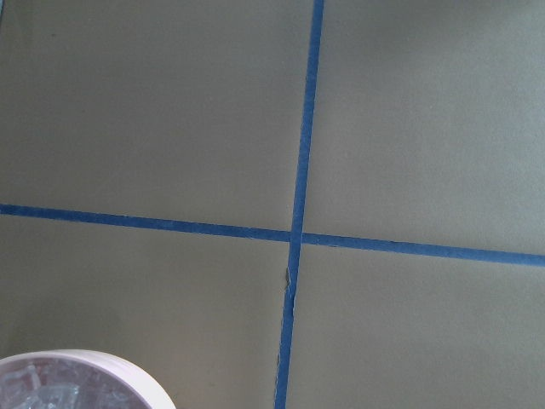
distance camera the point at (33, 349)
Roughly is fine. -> 14 in.
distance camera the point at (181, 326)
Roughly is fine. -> 14 in.
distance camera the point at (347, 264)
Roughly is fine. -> 14 in.
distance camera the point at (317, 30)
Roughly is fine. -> 15 in.
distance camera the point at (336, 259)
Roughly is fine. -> 14 in.
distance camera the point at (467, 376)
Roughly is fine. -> 14 in.
